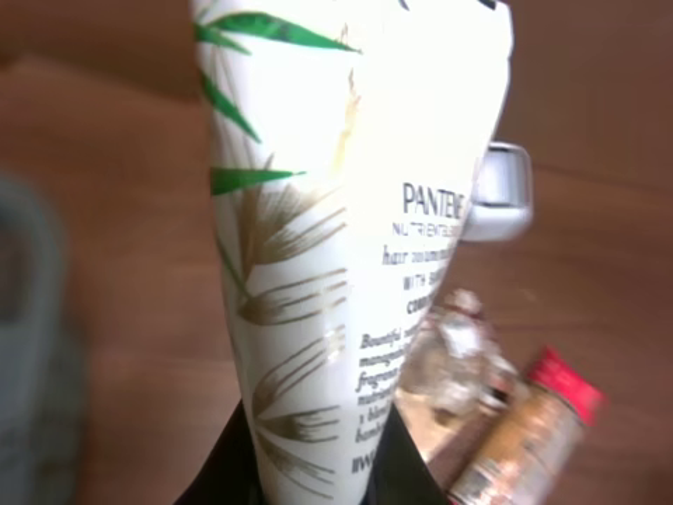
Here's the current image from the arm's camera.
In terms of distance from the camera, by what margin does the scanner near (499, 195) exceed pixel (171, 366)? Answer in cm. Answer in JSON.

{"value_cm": 13.4}

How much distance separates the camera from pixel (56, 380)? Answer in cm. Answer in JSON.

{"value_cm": 46.5}

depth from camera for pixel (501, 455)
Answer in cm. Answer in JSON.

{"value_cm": 54.2}

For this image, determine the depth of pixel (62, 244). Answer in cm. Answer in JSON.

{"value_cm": 53.7}

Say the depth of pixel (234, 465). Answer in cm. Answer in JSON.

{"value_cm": 6.5}

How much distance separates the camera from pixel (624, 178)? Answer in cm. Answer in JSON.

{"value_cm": 80.9}

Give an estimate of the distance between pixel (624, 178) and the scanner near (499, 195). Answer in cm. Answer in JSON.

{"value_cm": 31.1}

